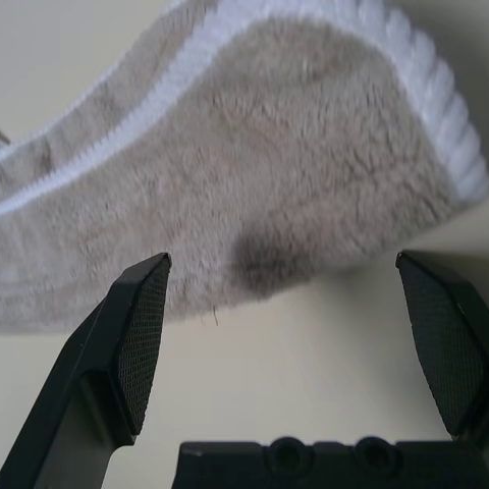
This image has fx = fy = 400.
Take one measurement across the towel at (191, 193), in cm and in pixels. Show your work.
Real size ≈ 13.3 cm
Edge pixels: (138, 42), (231, 305)
Size in pixels = √((231 - 138)² + (305 - 42)²) = 279 px
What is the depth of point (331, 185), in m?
0.14
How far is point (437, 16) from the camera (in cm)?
13.0
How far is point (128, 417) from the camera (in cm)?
8.9
